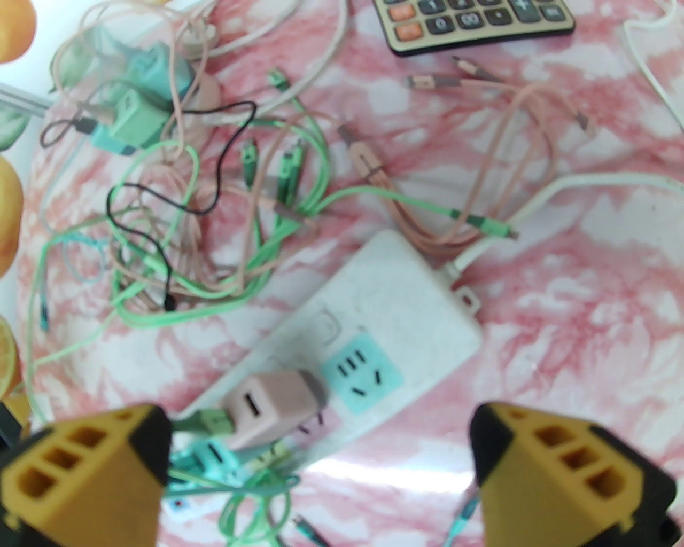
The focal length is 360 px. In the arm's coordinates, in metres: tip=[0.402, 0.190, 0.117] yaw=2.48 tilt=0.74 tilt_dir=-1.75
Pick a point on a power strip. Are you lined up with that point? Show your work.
Power strip: pixel (386, 331)
Where the gripper would land if it went straight down: (394, 382)
Offset right in the image ≈ -0.004 m
Offset up in the image ≈ 0.026 m
Image right, in the arm's axes = (cos(yaw), sin(yaw)) = (cos(2.48), sin(2.48)) = (-0.789, 0.614)
Image up, in the arm's axes = (-sin(yaw), cos(yaw)) = (-0.614, -0.789)
Move = offset right × image right + offset up × image up = -0.004 × (-0.789, 0.614) + 0.026 × (-0.614, -0.789) = (-0.013, -0.023) m
Target = tip + move = (0.402, 0.190) + (-0.013, -0.023) = (0.389, 0.167) m
Distance to move = √((-0.013)² + (-0.023)²) = 0.026 m
Lined up (within 0.02 m)? 0.026 ≥ 0.02, so no
